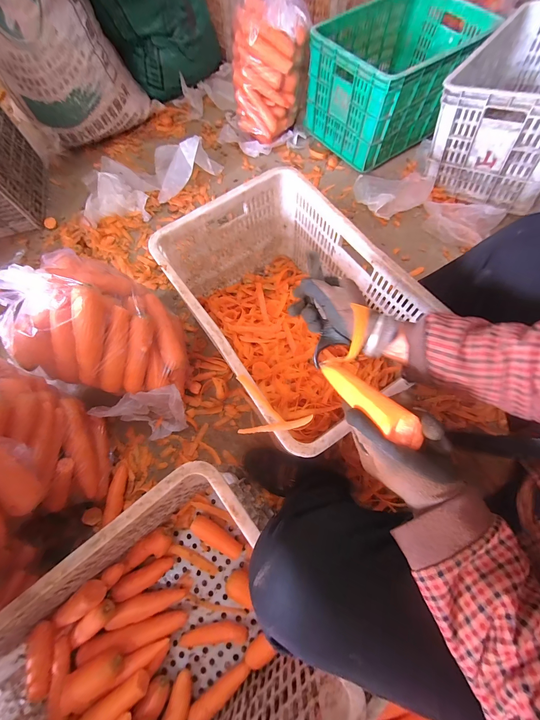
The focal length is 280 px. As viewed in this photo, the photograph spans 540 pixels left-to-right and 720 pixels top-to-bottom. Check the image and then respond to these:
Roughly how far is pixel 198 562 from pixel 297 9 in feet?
4.830

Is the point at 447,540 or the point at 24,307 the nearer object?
the point at 447,540

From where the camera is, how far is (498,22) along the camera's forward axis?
0.837m

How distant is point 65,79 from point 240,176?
576 mm

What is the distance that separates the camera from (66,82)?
859 millimetres

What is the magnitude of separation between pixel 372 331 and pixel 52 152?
4.340 feet

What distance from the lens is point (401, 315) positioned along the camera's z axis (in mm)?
566

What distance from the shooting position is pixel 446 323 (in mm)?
327

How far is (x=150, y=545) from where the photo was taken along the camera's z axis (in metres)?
0.558

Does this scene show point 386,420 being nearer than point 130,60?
Yes

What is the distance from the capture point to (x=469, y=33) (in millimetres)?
876

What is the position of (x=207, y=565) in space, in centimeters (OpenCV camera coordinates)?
(-12.9, 42.6, 58.0)

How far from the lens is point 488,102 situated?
0.687 m

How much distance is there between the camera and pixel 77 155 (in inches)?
41.37

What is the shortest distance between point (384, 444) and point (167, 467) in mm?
549

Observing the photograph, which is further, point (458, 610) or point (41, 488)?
point (41, 488)

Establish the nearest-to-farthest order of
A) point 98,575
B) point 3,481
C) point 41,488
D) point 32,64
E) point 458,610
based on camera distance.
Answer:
point 458,610, point 3,481, point 41,488, point 98,575, point 32,64

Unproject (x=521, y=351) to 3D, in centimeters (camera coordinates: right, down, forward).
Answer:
(25.5, -0.9, 28.4)

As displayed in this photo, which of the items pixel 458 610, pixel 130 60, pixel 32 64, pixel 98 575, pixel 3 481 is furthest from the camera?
pixel 130 60

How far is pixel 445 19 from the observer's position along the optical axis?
3.075 feet

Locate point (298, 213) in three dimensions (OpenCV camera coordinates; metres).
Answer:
(0.068, -0.355, 0.681)

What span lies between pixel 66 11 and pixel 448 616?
1.520 m

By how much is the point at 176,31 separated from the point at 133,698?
70.46 inches
